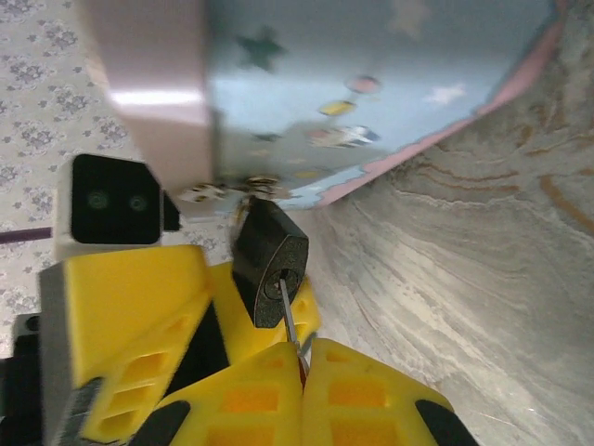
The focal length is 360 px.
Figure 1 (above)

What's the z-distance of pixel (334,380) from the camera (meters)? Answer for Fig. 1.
0.071m from the camera.
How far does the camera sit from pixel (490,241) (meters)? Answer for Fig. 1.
0.097m.
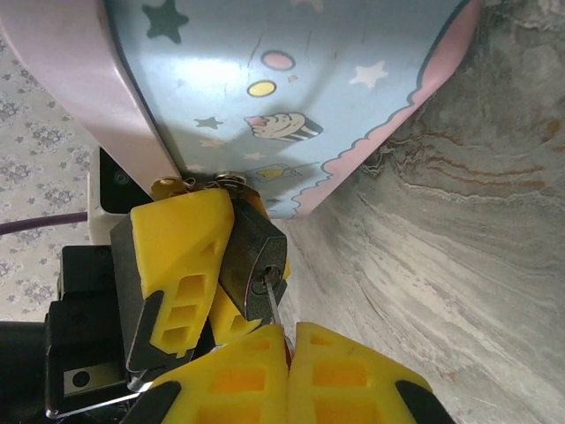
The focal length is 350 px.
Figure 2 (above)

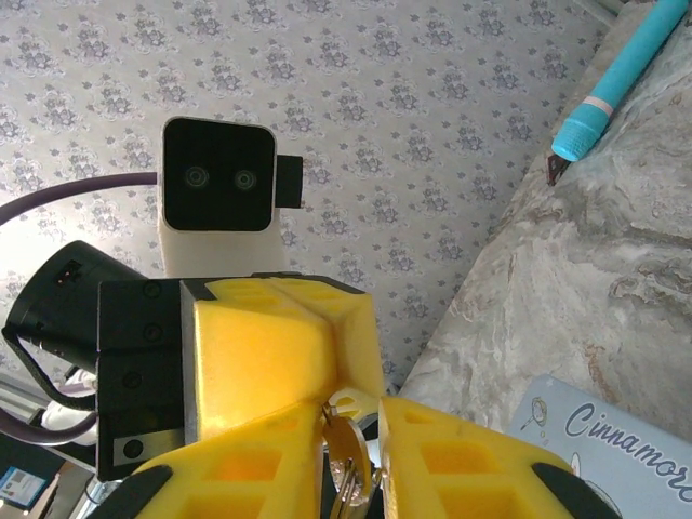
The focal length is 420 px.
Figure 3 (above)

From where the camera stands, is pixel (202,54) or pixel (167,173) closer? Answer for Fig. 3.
pixel (167,173)
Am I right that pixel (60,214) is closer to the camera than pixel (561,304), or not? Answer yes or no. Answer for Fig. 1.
No
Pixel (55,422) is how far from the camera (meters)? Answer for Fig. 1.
It's about 0.093m away.
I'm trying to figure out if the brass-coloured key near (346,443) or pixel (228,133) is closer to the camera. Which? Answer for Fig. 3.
The brass-coloured key near (346,443).
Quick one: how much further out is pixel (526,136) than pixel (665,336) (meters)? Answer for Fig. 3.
Looks like 0.398m.
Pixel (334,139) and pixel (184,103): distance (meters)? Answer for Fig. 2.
My estimate is 0.042m.
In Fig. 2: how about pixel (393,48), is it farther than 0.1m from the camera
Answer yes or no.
No
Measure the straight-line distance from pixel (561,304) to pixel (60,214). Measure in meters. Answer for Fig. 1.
roughly 0.181m
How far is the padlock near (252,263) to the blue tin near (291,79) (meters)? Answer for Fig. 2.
0.059m
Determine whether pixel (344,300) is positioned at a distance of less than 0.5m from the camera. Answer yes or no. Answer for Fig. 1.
Yes
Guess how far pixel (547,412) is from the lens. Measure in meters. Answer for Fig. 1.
It's roughly 0.087m from the lens.
